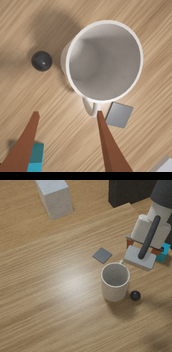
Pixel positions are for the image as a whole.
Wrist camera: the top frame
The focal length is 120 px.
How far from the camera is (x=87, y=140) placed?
0.265m

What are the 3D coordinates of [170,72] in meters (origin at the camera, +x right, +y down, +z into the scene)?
(0.185, -0.029, 0.277)

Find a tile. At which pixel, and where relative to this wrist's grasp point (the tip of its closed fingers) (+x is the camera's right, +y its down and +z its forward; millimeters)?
(118,115), offset (88, 39, 158)

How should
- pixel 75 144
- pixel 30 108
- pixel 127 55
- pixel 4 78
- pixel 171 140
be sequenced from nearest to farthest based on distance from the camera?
pixel 127 55 → pixel 4 78 → pixel 30 108 → pixel 75 144 → pixel 171 140

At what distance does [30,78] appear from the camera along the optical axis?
0.200 m

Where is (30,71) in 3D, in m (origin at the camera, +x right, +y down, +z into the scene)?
(-0.100, -0.025, 0.198)

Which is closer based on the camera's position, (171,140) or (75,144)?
(75,144)

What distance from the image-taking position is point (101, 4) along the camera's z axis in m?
0.204

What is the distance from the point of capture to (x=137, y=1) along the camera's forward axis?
0.220m

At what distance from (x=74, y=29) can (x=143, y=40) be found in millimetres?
138

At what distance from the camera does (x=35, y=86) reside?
0.206m

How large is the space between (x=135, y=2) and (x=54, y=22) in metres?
0.151

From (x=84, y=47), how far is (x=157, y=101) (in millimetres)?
213

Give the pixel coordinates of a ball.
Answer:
(41,61)

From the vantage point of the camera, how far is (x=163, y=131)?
31.9 centimetres

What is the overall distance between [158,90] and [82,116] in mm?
185

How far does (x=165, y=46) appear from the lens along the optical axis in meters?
0.257

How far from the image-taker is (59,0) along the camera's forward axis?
0.185m

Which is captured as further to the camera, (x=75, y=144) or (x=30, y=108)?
(x=75, y=144)

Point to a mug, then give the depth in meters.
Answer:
(103, 63), 0.220 meters

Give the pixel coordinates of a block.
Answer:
(36,158)
